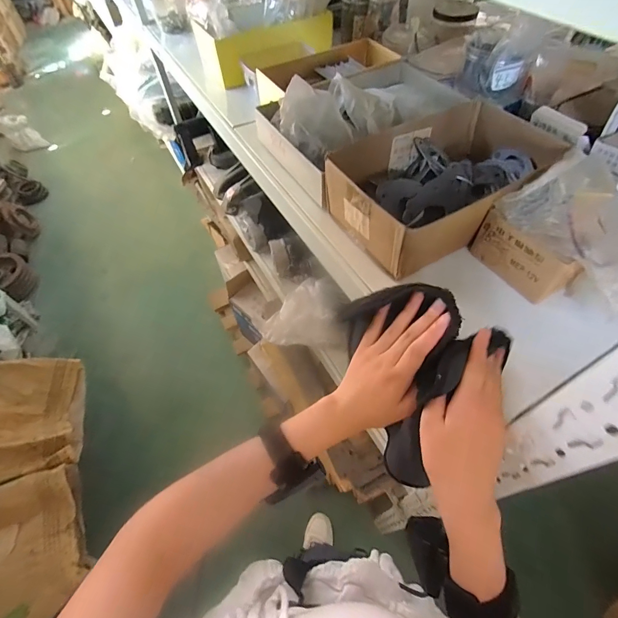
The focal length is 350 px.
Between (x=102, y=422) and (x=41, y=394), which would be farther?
(x=102, y=422)

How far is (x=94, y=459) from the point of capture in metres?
1.499

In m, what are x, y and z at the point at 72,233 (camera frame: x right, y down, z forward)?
(-1.369, -0.434, 2.031)

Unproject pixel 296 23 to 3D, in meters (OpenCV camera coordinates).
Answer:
(-0.029, -0.640, 0.788)

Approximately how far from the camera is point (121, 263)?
192.8 centimetres

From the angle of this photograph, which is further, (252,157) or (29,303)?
(29,303)

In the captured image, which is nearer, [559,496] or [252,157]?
[252,157]

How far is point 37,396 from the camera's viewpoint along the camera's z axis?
117.1 cm

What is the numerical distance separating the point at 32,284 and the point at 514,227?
221.6 cm

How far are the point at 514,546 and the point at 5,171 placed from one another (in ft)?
10.484

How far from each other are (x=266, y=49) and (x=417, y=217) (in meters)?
0.567

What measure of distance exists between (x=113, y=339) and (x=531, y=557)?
194.0 cm

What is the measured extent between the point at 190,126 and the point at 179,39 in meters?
0.250

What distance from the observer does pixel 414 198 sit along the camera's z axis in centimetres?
48.2

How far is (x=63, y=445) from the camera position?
1.114 metres

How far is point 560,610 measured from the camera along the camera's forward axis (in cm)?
105.6

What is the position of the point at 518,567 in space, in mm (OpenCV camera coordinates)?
(696, 857, 1165)

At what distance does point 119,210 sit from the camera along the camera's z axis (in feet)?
7.090

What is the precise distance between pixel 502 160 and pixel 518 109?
15.0cm

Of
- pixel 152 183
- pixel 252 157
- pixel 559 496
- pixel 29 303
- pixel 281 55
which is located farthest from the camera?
pixel 152 183

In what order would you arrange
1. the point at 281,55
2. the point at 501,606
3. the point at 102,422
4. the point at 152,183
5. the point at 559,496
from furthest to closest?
the point at 152,183 → the point at 102,422 → the point at 559,496 → the point at 281,55 → the point at 501,606

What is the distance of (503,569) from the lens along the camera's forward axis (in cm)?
28.6

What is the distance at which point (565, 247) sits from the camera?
39.2 centimetres
